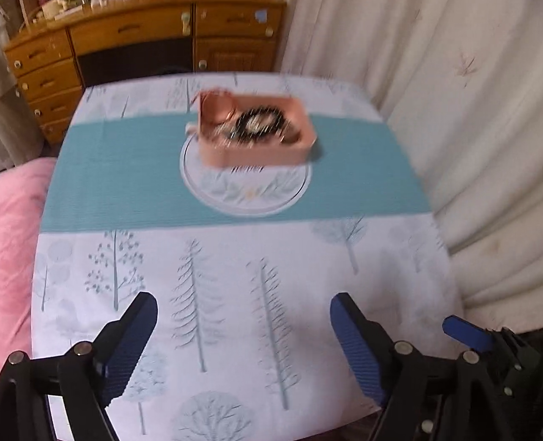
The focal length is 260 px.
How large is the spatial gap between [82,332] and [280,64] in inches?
45.64

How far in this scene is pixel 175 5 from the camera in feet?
2.240

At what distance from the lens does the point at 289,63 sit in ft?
3.011

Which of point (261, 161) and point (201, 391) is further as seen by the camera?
point (261, 161)

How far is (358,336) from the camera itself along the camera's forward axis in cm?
8.7

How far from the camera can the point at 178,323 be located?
0.920 ft

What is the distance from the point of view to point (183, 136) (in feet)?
1.366

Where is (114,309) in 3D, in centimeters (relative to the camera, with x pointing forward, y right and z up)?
(26.7, -19.4, -11.3)

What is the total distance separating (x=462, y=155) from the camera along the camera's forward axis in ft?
1.252

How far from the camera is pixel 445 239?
1.404 ft

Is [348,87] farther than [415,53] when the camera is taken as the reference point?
Yes

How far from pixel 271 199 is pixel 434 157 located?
0.355 metres

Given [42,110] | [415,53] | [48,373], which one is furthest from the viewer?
[42,110]

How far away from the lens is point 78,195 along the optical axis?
1.067 ft

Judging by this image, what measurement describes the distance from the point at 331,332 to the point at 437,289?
0.727 ft

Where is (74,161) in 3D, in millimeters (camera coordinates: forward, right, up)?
(351, -342, 106)

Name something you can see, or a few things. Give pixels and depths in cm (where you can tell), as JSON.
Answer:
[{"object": "cloth", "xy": [247, 197], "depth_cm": 38.3}, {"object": "black beaded bracelet", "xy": [257, 119]}, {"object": "tablecloth", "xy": [234, 294], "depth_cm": 31.2}, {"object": "pink tray", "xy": [251, 155], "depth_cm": 38.4}]

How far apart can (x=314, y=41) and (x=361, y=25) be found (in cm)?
18.2
